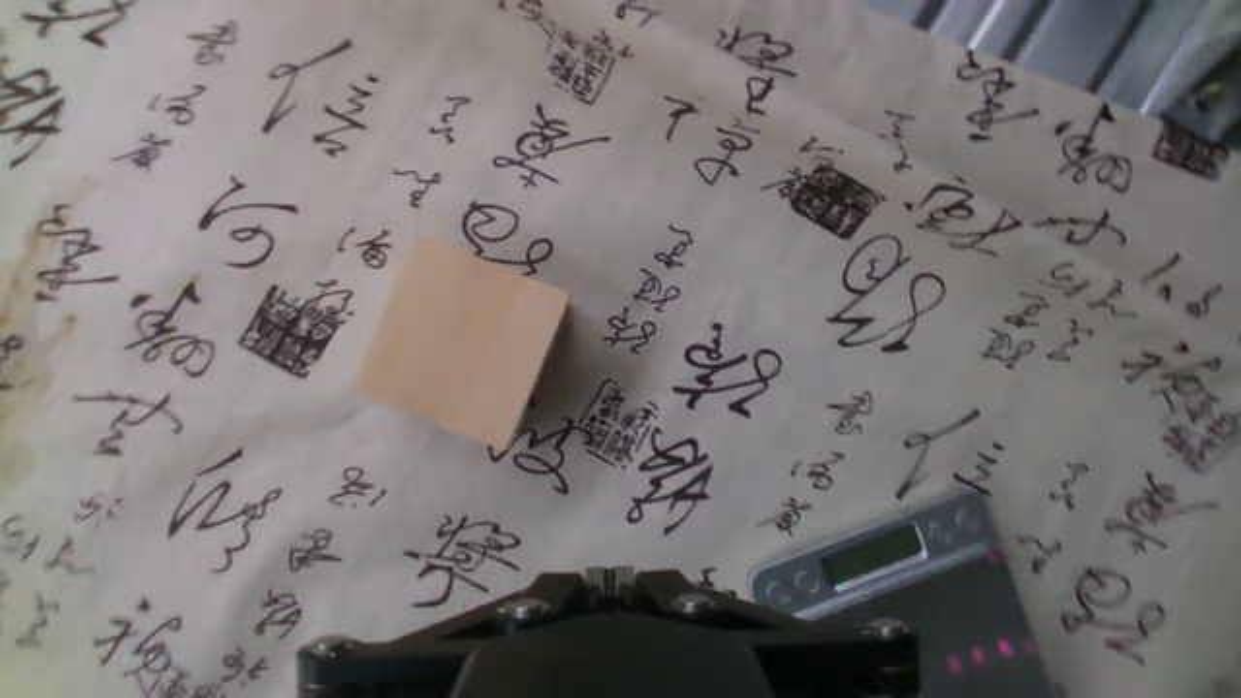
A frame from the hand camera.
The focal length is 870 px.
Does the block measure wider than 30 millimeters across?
Yes
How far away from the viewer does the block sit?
314 millimeters.
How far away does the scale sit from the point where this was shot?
The scale sits about 352 millimeters away.
